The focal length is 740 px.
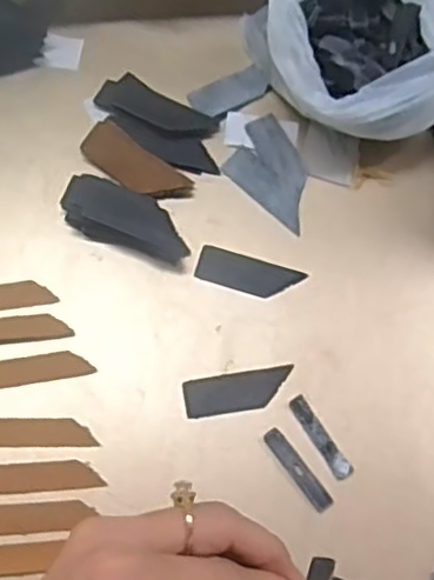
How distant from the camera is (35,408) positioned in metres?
0.421

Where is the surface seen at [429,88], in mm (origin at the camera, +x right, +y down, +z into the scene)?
(120, -113, 437)

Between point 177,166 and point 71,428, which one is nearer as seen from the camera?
point 71,428

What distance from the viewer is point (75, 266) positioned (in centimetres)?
45.2

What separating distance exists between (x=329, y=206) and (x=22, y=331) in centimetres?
20.6

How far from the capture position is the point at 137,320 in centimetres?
44.3

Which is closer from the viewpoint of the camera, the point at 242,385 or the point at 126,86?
the point at 242,385

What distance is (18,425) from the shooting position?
0.417 m

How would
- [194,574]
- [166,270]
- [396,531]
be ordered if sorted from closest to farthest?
[194,574] < [396,531] < [166,270]

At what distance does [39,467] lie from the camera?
408 millimetres

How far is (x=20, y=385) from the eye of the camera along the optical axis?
42.5cm

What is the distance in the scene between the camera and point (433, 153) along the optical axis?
19.28 inches

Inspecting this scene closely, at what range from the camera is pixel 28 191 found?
46.1cm

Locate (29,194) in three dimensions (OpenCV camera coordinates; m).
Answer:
(-0.116, -0.059, 0.461)

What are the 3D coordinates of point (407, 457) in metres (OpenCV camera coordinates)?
(0.110, 0.097, 0.427)

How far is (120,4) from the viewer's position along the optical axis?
499 millimetres

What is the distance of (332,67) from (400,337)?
0.165 metres

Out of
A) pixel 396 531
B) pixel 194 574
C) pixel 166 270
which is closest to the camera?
pixel 194 574

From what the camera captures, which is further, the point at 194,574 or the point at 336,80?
the point at 336,80

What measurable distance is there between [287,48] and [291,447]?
22.9cm

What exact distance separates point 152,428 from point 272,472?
2.88 inches

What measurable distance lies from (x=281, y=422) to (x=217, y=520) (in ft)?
0.584

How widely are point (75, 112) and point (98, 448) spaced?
8.46 inches
